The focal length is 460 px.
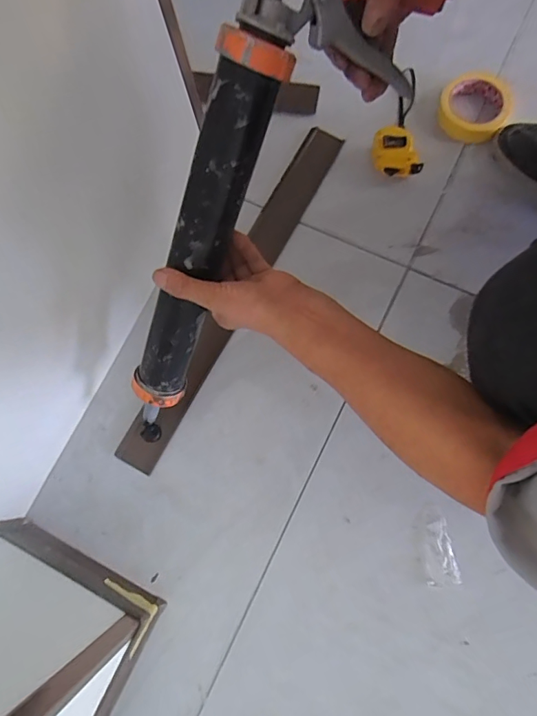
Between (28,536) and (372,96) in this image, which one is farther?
(28,536)

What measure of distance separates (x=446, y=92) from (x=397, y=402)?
1.964 ft

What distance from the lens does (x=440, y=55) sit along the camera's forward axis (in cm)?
79.2

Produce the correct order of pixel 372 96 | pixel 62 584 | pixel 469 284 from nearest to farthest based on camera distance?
pixel 372 96
pixel 62 584
pixel 469 284

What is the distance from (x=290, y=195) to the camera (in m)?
0.710

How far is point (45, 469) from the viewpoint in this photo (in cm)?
60.9

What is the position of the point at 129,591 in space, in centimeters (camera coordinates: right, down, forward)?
(-17.2, 28.8, 56.3)

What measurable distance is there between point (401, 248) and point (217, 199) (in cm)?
36.0

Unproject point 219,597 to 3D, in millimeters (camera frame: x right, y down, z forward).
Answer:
(-63, 306, 582)

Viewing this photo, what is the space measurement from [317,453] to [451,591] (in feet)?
0.757

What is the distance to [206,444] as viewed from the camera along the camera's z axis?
62.7 cm

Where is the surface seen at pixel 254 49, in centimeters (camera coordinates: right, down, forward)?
(-1.0, -22.4, 33.0)

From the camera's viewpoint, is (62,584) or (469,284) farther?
(469,284)

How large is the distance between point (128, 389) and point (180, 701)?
398 millimetres

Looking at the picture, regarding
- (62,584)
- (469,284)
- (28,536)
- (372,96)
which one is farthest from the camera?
(469,284)

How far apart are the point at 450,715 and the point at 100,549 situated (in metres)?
0.473

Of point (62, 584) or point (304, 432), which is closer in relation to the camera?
point (62, 584)

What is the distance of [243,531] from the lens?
1.977 feet

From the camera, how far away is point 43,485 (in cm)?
61.2

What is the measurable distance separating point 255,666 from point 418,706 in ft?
0.650

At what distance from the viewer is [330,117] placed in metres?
0.733

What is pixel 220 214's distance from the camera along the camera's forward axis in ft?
1.341

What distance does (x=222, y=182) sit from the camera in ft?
1.278
